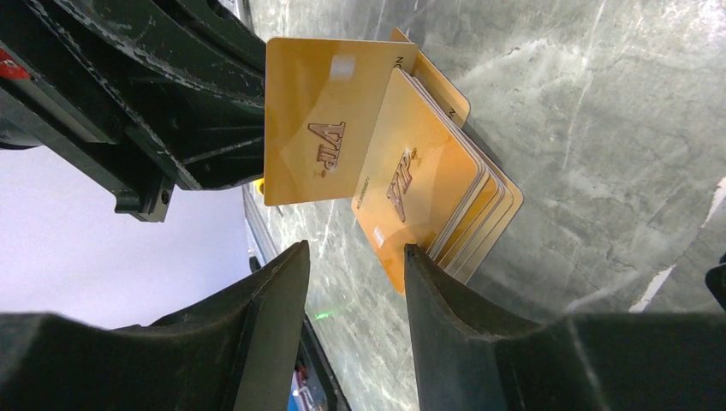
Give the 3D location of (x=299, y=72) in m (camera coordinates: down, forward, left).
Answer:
(-0.043, 0.122, 0.023)

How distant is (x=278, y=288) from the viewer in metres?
0.100

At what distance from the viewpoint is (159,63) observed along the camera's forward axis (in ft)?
0.348

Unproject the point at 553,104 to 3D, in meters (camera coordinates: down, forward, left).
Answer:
(-0.025, 0.093, -0.046)

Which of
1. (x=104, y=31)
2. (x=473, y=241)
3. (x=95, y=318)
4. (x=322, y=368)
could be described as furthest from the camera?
(x=95, y=318)

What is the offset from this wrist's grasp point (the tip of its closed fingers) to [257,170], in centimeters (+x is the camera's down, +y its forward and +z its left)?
(-3.4, 2.0, 4.6)

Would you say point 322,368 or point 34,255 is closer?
point 322,368

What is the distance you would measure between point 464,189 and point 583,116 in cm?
4.1

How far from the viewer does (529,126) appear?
0.329 feet

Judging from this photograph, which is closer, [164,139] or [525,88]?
[525,88]

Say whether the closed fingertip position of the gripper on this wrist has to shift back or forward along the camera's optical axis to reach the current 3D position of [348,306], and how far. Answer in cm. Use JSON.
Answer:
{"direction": "forward", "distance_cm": 12.1}

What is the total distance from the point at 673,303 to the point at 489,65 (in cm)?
7.5

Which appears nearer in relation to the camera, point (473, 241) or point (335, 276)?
point (473, 241)

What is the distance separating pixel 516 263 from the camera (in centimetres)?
11.5

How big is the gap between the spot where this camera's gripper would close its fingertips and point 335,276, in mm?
138

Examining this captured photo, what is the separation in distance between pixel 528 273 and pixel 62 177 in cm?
59.2

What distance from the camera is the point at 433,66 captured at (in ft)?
0.424

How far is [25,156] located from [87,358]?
58.0cm

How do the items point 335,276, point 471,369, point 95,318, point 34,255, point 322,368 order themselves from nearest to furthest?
1. point 471,369
2. point 335,276
3. point 322,368
4. point 34,255
5. point 95,318

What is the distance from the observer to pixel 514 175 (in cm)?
10.8

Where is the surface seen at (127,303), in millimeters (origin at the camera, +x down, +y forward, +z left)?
(171, 630, 415)

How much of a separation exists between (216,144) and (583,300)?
0.454 feet

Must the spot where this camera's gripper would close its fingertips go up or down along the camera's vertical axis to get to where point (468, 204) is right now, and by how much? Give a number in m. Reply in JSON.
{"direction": "up", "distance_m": 0.019}

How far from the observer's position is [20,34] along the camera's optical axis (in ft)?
0.286

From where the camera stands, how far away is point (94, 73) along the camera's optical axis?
10.4cm

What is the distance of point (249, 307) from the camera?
3.23 inches

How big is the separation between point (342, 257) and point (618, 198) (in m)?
0.195
